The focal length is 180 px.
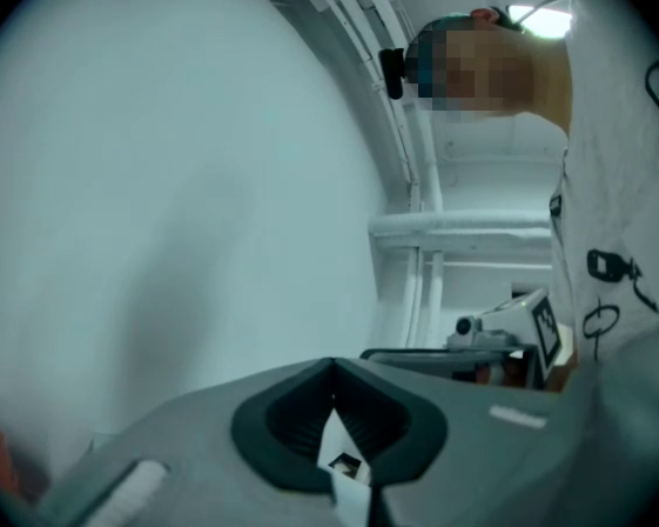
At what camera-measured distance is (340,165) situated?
3.292ft

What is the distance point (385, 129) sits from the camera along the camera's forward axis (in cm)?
158.7

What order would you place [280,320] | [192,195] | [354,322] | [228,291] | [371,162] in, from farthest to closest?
[371,162] > [354,322] > [280,320] > [228,291] > [192,195]

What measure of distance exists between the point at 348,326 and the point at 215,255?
0.93 m

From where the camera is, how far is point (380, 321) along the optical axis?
5.077 ft

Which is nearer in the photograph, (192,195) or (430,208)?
(192,195)

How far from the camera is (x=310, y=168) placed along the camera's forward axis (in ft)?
2.57

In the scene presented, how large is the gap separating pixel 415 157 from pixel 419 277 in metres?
1.12

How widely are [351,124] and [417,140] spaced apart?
2.220 ft

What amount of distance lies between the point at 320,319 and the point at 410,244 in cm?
98.1

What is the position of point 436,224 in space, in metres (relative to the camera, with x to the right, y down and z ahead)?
(0.743, -0.280, 1.118)

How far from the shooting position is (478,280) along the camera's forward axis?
1265 mm

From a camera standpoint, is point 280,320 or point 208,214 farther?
point 280,320

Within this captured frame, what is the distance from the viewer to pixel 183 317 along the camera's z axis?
36.7 cm

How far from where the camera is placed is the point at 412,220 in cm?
120.7

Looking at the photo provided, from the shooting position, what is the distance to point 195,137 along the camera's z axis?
36.4 cm

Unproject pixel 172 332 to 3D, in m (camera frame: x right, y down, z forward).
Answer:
(-0.398, 0.170, 0.337)

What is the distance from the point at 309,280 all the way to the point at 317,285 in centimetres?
6.8

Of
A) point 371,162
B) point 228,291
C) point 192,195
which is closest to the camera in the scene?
point 192,195

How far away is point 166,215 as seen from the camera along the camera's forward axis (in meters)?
0.33

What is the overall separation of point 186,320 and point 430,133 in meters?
1.89

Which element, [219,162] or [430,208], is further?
[430,208]

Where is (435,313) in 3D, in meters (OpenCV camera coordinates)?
(0.782, 0.362, 1.165)
